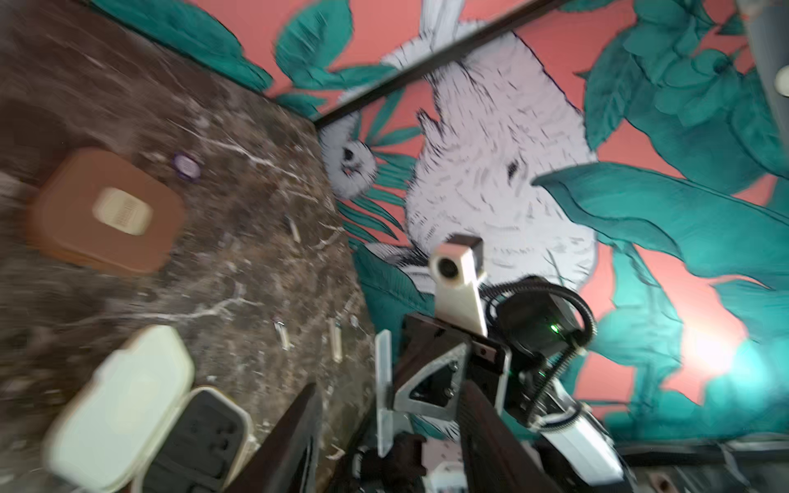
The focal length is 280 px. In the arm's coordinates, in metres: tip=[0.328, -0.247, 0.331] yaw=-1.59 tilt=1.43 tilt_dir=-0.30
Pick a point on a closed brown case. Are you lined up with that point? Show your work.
Closed brown case: pixel (106, 213)
Going straight down, the gripper lands: left of the image
Offset right in the image ≈ -0.061 m (as if seen from straight overhead; perspective puts the point's pixel right of the landing spot)
Offset up in the image ≈ 0.181 m
Image right, in the arm's axes = (cos(yaw), sin(yaw)) = (cos(-1.59), sin(-1.59)) = (-0.019, -1.000)
Image up, in the arm's axes = (-sin(yaw), cos(yaw)) = (1.000, -0.019)
Move = offset right × image right + offset up × image up = -0.061 × (-0.019, -1.000) + 0.181 × (1.000, -0.019) = (0.182, 0.058) m
Goal = tip + move = (0.328, -0.247) + (0.182, 0.058) = (0.510, -0.189) m
Distance to move = √(0.182² + 0.058²) = 0.191 m
Lined up (within 0.02 m)? 0.191 ≥ 0.02, so no
